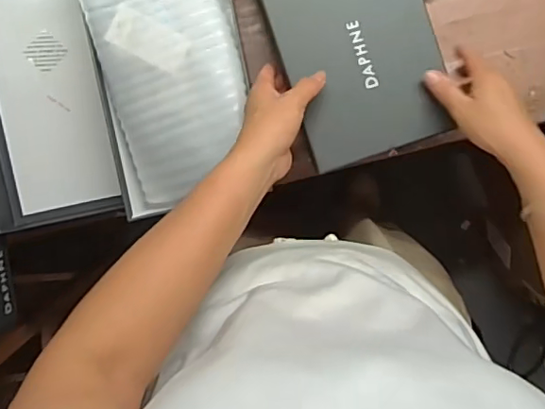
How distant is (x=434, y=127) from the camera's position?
1.849 feet

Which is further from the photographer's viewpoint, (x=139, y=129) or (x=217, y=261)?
(x=139, y=129)

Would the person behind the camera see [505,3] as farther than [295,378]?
Yes

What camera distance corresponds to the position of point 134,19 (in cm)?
55.8

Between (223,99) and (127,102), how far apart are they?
108 millimetres

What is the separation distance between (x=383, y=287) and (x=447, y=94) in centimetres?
20.8

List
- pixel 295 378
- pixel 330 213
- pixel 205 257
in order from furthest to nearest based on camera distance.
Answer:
pixel 330 213 > pixel 205 257 > pixel 295 378

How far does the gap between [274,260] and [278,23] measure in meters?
0.240

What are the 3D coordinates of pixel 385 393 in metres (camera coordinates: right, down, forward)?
(0.060, 0.098, 0.304)

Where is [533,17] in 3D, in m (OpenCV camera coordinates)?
(0.313, -0.226, 0.650)

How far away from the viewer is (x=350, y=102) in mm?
569

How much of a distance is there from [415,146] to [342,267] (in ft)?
0.865

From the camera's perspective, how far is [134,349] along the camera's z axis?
406mm

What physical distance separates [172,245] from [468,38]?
1.501 ft

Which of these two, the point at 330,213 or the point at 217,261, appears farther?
the point at 330,213

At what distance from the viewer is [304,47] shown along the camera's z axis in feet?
1.847

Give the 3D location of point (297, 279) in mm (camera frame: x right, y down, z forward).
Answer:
(21, 61, 479)

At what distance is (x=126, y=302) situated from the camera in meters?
0.411

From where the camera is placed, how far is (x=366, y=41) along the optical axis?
1.830ft

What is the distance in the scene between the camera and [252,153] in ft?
1.538

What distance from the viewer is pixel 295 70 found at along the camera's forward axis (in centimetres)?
56.5

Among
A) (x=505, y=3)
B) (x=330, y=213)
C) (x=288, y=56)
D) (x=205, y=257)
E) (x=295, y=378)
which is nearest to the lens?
(x=295, y=378)

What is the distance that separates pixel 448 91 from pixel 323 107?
0.124 m
